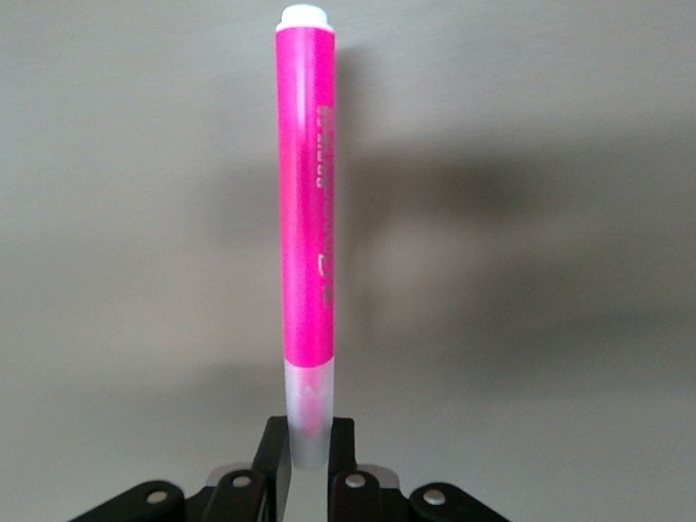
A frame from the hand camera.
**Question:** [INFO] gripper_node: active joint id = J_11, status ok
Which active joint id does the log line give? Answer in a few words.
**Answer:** J_11

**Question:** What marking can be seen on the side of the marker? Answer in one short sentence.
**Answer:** Pale lettering runs lengthwise along its side.

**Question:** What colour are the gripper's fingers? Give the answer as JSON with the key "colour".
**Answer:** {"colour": "black"}

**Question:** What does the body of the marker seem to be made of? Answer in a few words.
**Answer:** Smooth plastic

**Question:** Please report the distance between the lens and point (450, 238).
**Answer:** 17.9 cm

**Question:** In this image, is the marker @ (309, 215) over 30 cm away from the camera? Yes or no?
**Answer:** no

